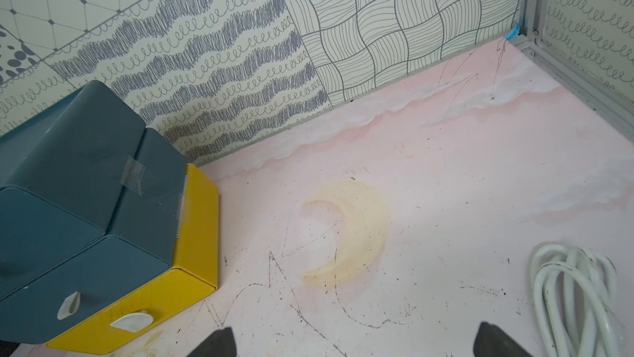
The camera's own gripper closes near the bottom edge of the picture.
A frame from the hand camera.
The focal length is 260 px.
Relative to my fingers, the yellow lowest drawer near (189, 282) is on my left.
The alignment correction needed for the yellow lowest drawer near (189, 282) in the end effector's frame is 20.7 centimetres left and 15.3 centimetres down.
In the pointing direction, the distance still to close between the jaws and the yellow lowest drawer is 18.2 centimetres.
